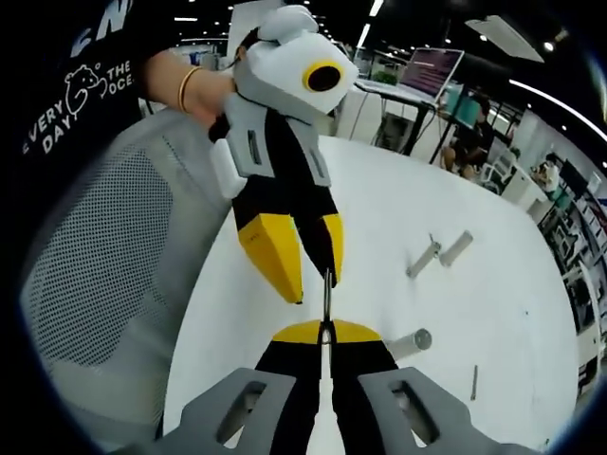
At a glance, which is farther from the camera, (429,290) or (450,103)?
(450,103)

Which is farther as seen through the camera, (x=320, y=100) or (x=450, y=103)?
(x=450, y=103)

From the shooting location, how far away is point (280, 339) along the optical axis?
0.083 meters

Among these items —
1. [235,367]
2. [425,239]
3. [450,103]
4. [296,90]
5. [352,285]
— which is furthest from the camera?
[450,103]

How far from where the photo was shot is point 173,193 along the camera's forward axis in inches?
8.60

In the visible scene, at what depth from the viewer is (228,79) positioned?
0.108 m

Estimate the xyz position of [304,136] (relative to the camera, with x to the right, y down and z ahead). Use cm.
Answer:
(-0.9, -7.3, 14.2)

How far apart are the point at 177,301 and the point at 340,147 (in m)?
0.465

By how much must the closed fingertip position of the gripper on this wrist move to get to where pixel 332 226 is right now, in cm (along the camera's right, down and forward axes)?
(0.7, -6.5, 0.5)

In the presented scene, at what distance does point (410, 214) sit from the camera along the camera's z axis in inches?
13.01

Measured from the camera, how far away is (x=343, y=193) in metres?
0.333

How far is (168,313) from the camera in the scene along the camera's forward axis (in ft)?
0.664

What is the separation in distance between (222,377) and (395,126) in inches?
93.01

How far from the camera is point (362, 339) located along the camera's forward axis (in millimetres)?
81

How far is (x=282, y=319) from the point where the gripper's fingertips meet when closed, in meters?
0.073

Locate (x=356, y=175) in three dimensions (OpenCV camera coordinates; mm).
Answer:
(79, -110, 381)

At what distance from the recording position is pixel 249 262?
0.220 meters

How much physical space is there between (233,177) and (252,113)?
51 mm

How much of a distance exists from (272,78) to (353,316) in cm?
21.9

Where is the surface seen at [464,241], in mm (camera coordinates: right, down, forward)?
(208, 14, 226)

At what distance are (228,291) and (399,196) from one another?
1.093 ft

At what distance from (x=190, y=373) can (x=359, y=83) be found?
0.722 m

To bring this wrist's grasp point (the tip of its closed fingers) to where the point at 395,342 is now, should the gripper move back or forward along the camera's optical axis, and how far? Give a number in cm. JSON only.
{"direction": "forward", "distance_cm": 3.1}

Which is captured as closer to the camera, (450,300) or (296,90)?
(296,90)

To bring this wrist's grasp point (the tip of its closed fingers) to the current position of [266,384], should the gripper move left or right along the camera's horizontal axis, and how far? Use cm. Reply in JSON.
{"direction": "left", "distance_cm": 2.0}

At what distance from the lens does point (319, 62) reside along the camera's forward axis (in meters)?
0.090

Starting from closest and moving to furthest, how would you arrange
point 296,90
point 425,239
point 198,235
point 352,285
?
point 296,90 < point 352,285 < point 198,235 < point 425,239
